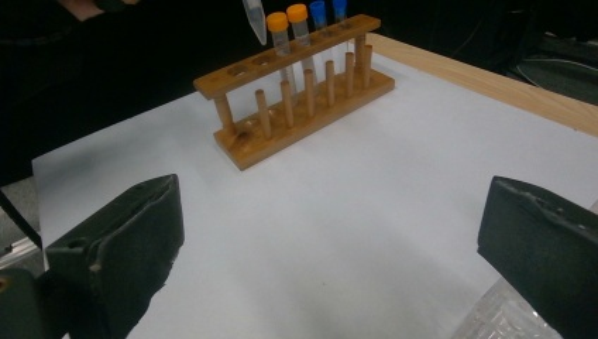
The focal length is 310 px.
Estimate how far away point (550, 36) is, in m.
1.74
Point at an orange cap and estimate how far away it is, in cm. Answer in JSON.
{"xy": [298, 17], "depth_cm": 32.1}
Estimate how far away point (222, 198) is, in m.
0.31
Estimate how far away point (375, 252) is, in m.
0.25
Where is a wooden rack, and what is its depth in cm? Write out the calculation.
Location: (254, 137)
Edge pixels: (221, 123), (370, 63)
Apparent span = √((370 − 221)² + (123 − 63)²) = 161 px
True span ≈ 19.6 cm
Distance = focal length × true span / apparent span = 310 × 19.6 / 161 = 37.7 cm
